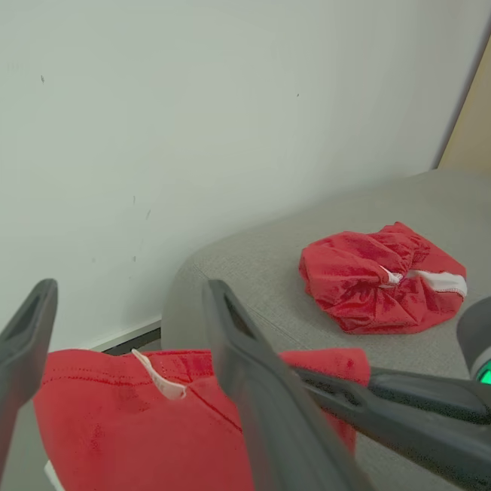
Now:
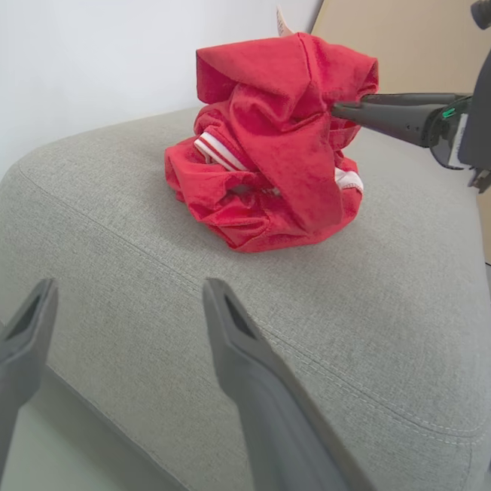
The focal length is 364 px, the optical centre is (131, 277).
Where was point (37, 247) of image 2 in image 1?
[202, 316]
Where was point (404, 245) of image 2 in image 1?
out of view
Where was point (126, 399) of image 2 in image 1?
hidden
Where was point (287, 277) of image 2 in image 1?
[386, 356]
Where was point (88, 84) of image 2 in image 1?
[241, 192]
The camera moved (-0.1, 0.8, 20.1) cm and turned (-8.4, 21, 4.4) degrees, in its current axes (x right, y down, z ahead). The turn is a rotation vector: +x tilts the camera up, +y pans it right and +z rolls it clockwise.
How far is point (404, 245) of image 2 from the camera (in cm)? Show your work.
Same point in image 1: out of view, so can't triangulate
Depth by eye ≈ 37.5 cm
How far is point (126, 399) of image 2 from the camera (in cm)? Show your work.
Same point in image 1: hidden, so can't triangulate
Depth by eye ≈ 37.8 cm
